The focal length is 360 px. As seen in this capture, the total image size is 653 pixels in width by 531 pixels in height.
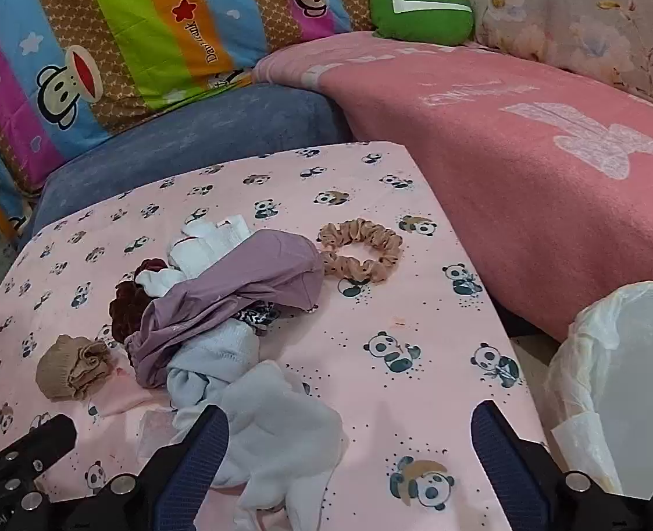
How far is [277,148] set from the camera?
73.4cm

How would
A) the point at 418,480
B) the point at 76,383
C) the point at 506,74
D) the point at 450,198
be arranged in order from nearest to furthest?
the point at 418,480, the point at 76,383, the point at 450,198, the point at 506,74

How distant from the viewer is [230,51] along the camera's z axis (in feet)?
2.94

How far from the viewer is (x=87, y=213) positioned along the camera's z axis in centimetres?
49.8

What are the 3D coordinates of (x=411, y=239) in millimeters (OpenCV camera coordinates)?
(74, -24, 313)

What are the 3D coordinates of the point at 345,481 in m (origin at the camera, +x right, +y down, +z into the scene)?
(0.009, 0.116, 0.170)

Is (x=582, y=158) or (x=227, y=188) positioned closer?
(x=582, y=158)

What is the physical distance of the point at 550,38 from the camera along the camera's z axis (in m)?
0.76

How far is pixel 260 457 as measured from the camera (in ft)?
0.51

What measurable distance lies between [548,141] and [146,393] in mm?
482

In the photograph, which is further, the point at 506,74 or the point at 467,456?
the point at 506,74

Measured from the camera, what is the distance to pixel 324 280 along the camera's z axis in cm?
28.8

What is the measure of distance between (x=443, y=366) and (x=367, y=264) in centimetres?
10.2

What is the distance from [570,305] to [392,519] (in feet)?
1.14

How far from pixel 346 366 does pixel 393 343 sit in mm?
35

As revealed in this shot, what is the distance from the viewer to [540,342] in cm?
46.5

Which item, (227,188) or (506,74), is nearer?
(227,188)

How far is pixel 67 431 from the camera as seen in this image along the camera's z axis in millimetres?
127

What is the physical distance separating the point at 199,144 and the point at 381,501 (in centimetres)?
68.7

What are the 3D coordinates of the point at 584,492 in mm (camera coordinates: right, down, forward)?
(58, 49, 53)

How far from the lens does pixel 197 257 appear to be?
254 mm

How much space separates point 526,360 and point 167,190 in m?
0.57

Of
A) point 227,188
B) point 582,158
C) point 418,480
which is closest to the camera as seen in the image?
point 418,480
